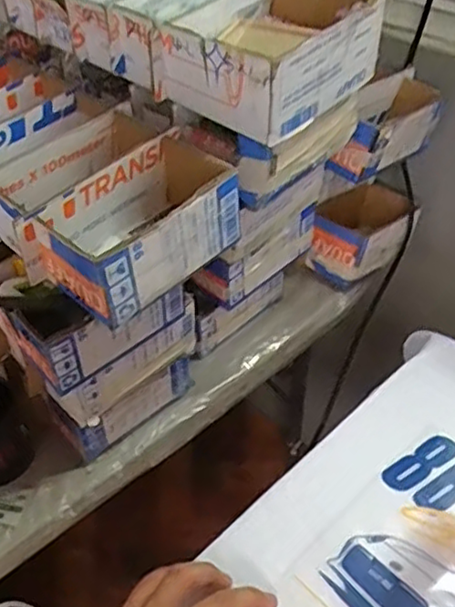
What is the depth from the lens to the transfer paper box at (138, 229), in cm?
53.2
